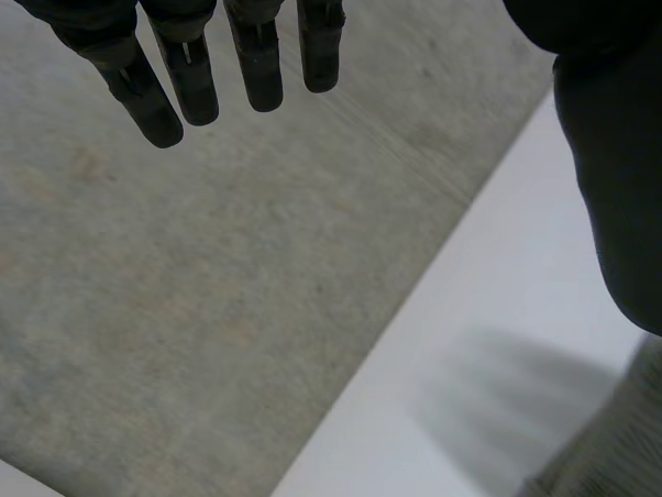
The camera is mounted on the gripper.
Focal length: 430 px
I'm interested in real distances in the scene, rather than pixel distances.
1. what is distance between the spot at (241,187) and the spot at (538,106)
Roughly 41.4 cm
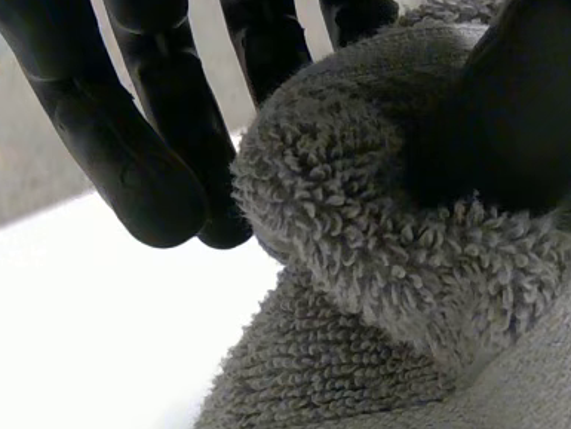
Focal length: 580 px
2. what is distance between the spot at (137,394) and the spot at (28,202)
Roughly 35.3 cm
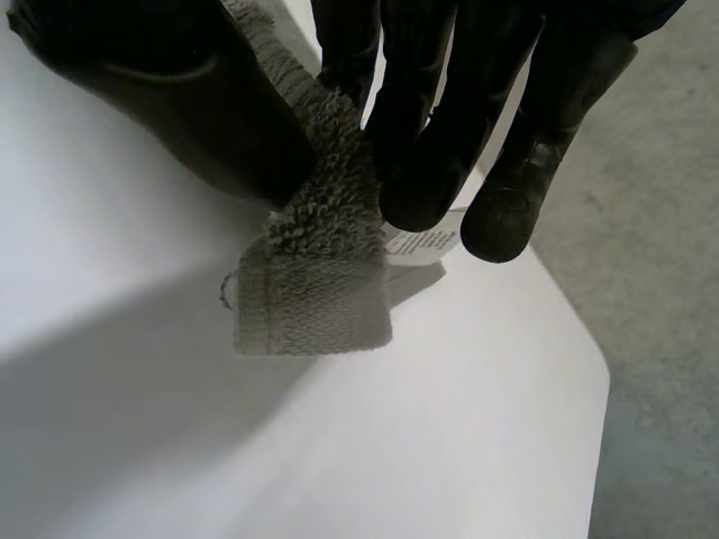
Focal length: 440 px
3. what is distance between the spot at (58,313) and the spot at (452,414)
Roughly 28.4 cm
